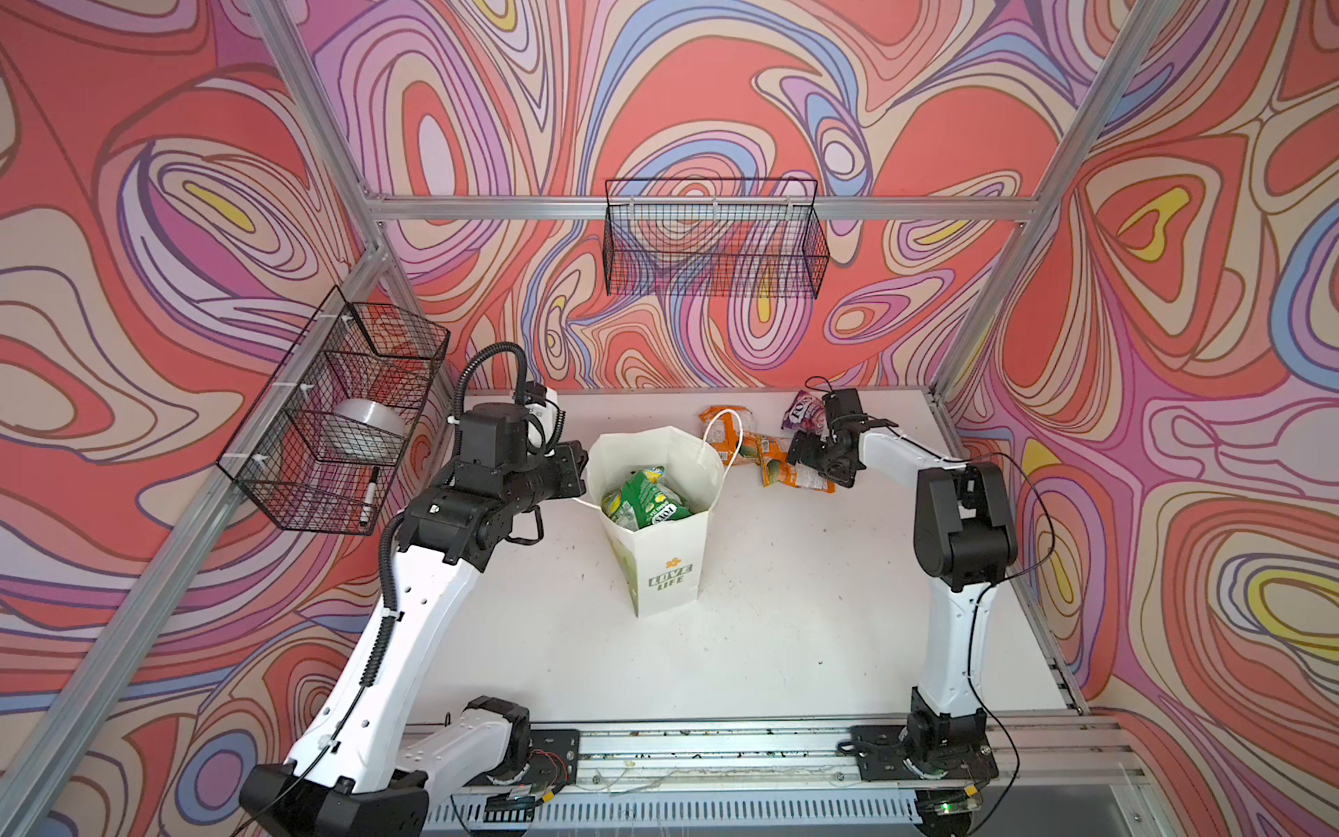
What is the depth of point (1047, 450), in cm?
92.0
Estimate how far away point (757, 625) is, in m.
0.879
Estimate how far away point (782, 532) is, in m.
0.998
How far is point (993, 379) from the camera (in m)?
1.087
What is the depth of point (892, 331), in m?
1.163
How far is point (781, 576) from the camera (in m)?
0.934
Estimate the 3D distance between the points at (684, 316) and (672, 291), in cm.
6.8
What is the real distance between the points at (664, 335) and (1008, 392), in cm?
72.5
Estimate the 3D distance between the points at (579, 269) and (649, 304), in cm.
16.3
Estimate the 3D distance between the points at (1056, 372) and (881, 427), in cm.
39.0
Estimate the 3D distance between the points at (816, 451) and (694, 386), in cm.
40.6
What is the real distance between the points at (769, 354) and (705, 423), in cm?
24.3
